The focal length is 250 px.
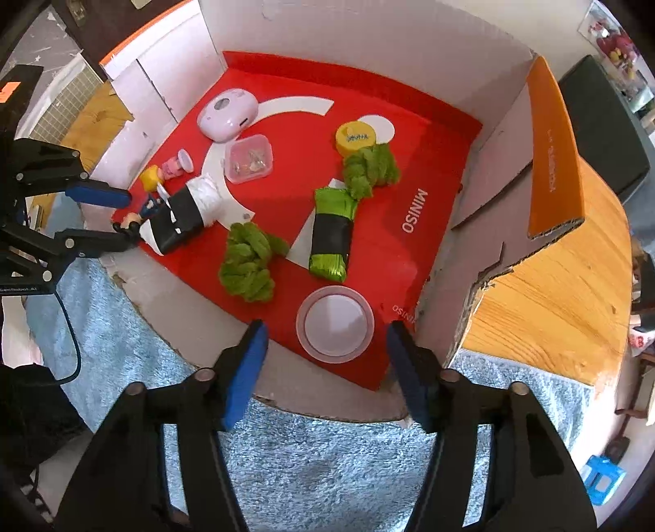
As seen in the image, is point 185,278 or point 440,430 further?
point 185,278

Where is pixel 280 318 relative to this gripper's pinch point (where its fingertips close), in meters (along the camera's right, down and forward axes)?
(-0.028, -0.004, 0.017)

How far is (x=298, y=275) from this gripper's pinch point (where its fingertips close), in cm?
4.1

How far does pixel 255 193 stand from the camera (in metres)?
0.167

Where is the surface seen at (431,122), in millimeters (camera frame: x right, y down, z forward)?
(86, -115, 167)

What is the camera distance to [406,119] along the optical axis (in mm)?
169

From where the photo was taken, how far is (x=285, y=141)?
174mm

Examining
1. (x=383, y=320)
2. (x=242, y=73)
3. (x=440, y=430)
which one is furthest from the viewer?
(x=242, y=73)

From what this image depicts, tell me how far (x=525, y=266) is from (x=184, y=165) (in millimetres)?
283

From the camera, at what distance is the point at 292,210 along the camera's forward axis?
16.1cm

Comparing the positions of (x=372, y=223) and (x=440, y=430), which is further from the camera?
(x=372, y=223)

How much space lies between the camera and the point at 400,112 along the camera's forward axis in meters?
0.171

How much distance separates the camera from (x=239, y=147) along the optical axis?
0.174m

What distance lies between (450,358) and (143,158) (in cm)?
28.7

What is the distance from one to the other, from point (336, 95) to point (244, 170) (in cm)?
10.2

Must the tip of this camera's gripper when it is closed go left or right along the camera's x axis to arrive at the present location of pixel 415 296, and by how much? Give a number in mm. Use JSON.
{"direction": "right", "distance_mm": 53}

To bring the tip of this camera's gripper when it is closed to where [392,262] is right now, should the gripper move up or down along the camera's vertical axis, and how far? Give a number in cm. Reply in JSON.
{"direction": "up", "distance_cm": 3.8}

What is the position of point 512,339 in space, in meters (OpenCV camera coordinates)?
(0.140, 0.056, 0.143)

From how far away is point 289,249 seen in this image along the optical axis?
0.156 metres

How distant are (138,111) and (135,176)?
65 millimetres

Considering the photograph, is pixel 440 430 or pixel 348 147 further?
pixel 348 147

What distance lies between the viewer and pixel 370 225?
0.515ft

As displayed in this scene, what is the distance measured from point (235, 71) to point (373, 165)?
0.672ft

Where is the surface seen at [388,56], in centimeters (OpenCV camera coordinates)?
(4.6, -15.3, 13.4)

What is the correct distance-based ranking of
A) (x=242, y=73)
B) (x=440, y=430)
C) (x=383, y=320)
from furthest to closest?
(x=242, y=73), (x=383, y=320), (x=440, y=430)

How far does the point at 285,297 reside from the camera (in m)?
0.149

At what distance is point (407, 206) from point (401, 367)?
0.342 feet
